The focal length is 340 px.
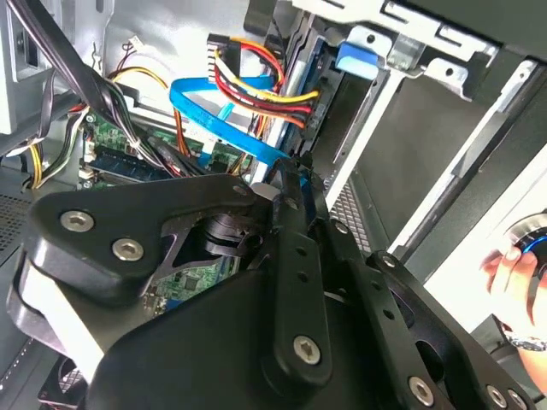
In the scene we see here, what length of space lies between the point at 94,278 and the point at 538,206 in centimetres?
44.2

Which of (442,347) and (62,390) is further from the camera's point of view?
(62,390)

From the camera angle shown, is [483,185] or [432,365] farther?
[483,185]

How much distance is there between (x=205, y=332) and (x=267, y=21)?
0.104m

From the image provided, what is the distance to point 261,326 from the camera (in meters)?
0.070

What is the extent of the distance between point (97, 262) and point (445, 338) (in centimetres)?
9.1

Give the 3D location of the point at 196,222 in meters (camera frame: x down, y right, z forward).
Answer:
(0.005, -0.022, 0.098)

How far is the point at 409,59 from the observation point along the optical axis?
142 millimetres

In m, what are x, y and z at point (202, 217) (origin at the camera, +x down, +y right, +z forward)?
(0.004, -0.020, 0.098)

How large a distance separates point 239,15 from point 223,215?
0.733 feet

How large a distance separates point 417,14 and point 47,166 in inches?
13.38

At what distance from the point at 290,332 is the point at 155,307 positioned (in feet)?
1.337

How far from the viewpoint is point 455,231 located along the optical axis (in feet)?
0.533

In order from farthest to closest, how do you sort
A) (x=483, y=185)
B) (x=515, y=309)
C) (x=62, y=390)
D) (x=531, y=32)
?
1. (x=515, y=309)
2. (x=62, y=390)
3. (x=483, y=185)
4. (x=531, y=32)

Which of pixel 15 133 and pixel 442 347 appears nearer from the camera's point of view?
pixel 442 347

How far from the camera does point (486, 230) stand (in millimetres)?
385

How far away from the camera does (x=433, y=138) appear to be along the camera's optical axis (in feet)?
0.666

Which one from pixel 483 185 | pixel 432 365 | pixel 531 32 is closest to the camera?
pixel 432 365

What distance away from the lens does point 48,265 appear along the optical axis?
0.211ft

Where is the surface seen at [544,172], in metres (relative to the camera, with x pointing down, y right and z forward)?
(-0.031, 0.279, 0.342)

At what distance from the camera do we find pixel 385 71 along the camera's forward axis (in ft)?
0.470

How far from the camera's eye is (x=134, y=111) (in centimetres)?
30.3

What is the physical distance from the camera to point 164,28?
0.271 m
